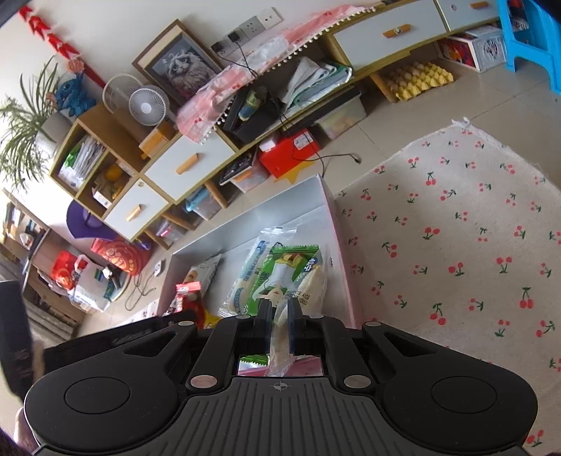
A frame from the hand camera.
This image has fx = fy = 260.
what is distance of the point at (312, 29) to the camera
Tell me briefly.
Around 0.660 meters.
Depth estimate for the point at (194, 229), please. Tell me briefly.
Close to 1.248 meters.
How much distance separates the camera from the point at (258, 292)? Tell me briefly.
Depth: 0.223 meters.
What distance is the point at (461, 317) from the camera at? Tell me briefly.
Roughly 0.153 meters from the viewpoint.
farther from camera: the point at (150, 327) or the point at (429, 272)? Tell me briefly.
The point at (429, 272) is farther.
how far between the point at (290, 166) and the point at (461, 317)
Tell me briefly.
0.930 meters or so.
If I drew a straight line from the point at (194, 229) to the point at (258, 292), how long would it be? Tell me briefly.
Somewhere around 1.110 meters.
